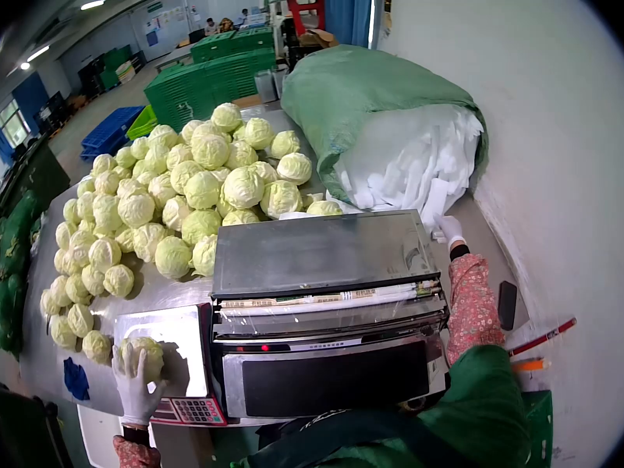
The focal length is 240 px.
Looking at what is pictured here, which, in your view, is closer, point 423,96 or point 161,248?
point 423,96

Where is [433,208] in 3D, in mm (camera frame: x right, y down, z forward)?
(363, -80, 645)

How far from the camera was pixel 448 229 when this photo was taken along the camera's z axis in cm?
51.4

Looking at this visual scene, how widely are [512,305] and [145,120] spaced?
3.17m

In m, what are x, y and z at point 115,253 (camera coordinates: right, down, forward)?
(-0.634, 0.055, 0.576)

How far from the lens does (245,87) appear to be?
1.69 meters

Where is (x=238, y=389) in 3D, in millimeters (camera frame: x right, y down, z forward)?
(-156, 327, 408)

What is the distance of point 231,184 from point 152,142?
48.9cm

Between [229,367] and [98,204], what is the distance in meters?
0.65

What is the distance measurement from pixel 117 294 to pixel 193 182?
1.439 ft

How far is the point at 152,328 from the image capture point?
0.46m

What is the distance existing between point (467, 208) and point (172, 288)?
3.548ft

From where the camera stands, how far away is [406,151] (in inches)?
23.76

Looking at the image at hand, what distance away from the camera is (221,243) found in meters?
0.51

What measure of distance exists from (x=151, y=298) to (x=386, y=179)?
79.5 centimetres

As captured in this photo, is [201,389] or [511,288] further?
[511,288]

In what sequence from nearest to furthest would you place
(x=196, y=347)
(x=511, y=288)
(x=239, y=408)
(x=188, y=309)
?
(x=239, y=408)
(x=196, y=347)
(x=188, y=309)
(x=511, y=288)

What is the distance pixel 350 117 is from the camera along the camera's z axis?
0.52 m

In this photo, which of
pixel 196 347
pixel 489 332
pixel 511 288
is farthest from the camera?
pixel 511 288

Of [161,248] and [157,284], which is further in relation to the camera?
[157,284]

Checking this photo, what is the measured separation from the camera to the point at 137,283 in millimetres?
635

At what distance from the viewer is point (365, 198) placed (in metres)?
0.67

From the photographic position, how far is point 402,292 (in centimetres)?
44.4
